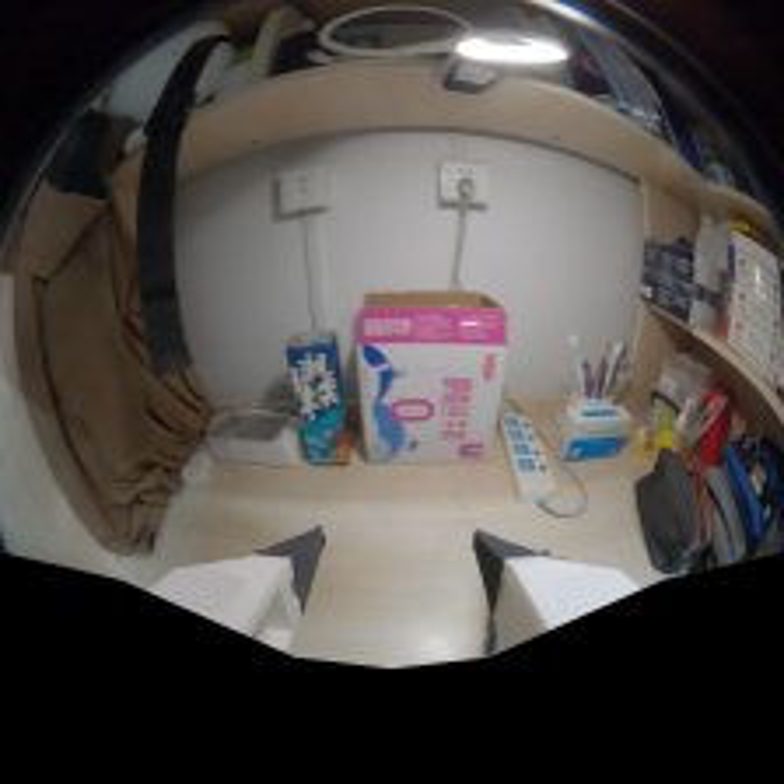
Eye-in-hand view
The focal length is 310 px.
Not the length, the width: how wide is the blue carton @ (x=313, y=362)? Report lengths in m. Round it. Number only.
0.08
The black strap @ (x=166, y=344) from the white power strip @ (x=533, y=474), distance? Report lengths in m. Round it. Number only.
0.55
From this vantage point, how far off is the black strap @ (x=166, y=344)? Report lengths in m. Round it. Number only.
0.26
